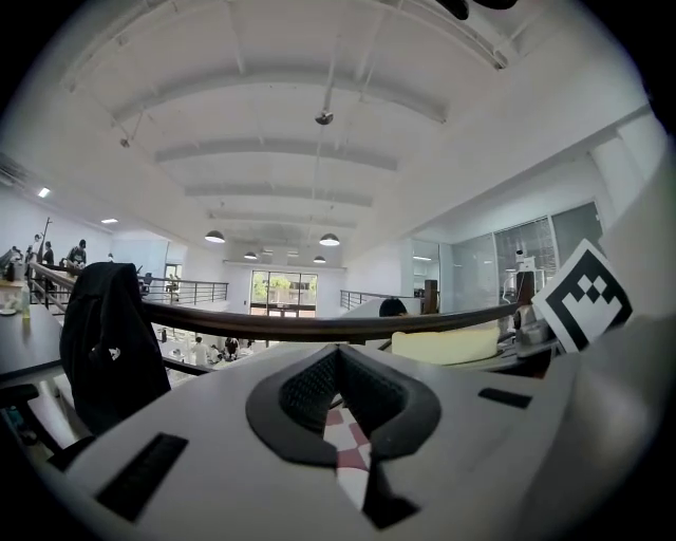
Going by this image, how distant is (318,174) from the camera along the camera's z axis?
360.3 cm

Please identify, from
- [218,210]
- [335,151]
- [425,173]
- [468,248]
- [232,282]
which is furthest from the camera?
[232,282]

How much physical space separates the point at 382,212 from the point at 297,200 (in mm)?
2579

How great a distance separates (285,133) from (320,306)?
7.04 metres

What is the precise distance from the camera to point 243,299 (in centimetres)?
730.5

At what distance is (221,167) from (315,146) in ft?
8.04

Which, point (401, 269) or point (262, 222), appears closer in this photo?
point (401, 269)

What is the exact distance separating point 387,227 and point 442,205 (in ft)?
6.12

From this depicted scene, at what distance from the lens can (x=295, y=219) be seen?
5577 mm

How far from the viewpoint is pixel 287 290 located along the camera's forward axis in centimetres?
770.8

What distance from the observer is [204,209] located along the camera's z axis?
4.62 m

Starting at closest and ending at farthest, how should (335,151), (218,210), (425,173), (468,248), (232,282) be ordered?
1. (425,173)
2. (335,151)
3. (468,248)
4. (218,210)
5. (232,282)

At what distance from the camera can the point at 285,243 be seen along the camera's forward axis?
7.48m

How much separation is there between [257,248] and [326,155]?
587.1cm

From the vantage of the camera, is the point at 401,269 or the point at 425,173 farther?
the point at 401,269

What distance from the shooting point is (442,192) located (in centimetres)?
206.6

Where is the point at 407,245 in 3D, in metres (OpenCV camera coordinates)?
(1.677, -0.558, 3.617)

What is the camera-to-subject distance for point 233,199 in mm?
4348

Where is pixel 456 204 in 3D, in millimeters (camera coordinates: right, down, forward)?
(1600, -864, 1755)

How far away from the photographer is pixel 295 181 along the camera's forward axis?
12.846 ft

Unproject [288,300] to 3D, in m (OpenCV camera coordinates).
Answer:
(-2.421, 1.594, 7.701)

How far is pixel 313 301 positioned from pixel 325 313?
87.0cm

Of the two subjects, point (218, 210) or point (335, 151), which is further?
point (218, 210)
